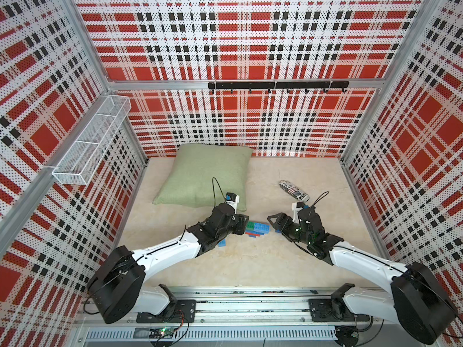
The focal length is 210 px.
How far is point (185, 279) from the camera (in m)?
0.830
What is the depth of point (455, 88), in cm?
64.8
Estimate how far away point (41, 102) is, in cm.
62.3
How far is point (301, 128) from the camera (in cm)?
114.3
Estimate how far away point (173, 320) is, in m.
0.725
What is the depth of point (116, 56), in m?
0.841
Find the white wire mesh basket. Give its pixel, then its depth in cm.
(78, 167), 69.6 cm
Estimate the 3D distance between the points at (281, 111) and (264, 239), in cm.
62.4
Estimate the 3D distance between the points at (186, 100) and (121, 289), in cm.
82.6
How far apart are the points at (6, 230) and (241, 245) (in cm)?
71.7
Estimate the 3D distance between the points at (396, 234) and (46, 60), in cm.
140.2
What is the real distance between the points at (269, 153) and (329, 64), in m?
0.547
